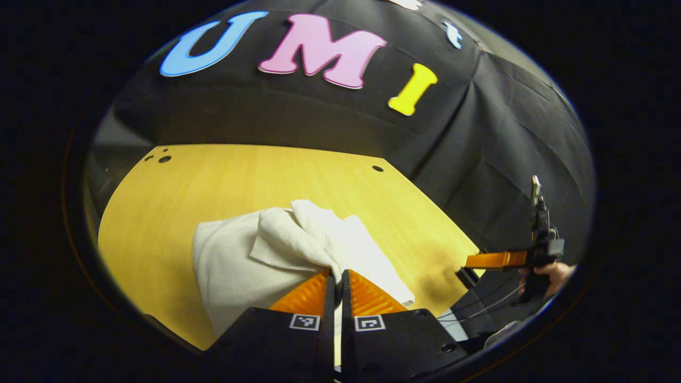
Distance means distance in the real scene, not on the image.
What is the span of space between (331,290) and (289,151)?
0.588m

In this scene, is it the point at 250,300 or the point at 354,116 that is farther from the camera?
the point at 354,116

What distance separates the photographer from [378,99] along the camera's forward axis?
0.528m

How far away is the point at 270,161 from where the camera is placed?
50.8 centimetres

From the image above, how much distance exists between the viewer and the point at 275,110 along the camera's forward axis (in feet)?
1.539

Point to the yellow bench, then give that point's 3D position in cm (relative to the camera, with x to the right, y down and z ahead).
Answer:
(223, 176), at (-31.7, -5.6, 38.2)

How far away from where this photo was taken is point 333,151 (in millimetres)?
715

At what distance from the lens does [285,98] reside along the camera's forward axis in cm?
44.2

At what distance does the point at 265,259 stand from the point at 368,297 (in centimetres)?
11.0

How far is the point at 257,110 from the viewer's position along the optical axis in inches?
17.52

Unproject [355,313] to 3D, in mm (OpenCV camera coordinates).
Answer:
(9, 78, 76)

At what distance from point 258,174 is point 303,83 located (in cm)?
34.5

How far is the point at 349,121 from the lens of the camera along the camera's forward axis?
0.587 metres

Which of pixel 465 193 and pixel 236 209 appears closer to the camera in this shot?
pixel 236 209

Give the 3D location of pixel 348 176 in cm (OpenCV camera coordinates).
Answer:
(2.8, -6.7, 57.2)

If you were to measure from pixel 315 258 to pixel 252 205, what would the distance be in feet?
0.878

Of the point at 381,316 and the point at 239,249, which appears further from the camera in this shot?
the point at 239,249

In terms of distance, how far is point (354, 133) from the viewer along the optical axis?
25.31 inches
